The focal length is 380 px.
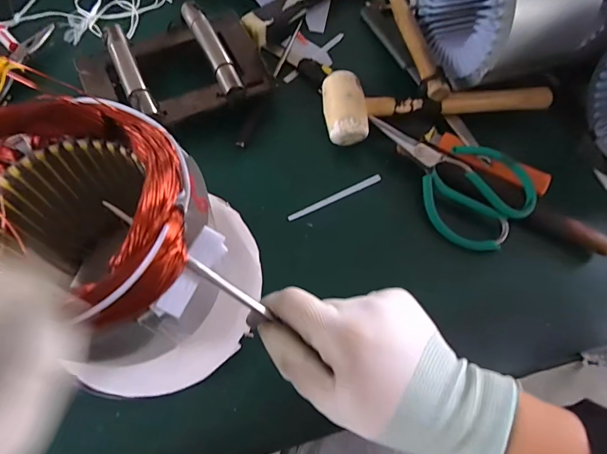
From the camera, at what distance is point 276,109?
467mm

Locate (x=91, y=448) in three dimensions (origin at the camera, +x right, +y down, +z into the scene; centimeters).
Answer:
(-17.4, 18.1, 30.1)

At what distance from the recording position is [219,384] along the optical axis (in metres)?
0.324

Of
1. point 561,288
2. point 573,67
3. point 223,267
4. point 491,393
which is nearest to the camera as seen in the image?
point 491,393

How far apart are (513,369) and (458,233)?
133 millimetres

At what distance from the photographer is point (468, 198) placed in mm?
399

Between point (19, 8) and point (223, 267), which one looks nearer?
point (223, 267)

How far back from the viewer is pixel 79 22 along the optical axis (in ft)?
1.610

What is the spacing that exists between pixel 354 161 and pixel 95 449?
0.368 m

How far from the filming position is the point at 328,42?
504 millimetres

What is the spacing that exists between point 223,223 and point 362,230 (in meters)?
0.143

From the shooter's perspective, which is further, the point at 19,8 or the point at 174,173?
the point at 19,8

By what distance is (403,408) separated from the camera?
20.1cm

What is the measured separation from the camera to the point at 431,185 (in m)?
0.403

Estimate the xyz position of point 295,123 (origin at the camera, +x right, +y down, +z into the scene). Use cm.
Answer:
(-1.0, -12.4, 46.1)

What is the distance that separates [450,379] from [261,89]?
34.7 centimetres

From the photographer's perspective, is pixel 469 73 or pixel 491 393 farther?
pixel 469 73

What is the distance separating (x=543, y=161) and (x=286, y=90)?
1.146 feet

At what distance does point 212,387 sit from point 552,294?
336 millimetres

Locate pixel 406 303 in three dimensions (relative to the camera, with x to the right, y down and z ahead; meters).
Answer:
(0.063, 0.047, 0.236)

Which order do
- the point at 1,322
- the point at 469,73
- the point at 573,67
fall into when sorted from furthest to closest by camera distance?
the point at 573,67 → the point at 469,73 → the point at 1,322

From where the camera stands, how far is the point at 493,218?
0.391m

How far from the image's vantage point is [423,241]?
15.29 inches
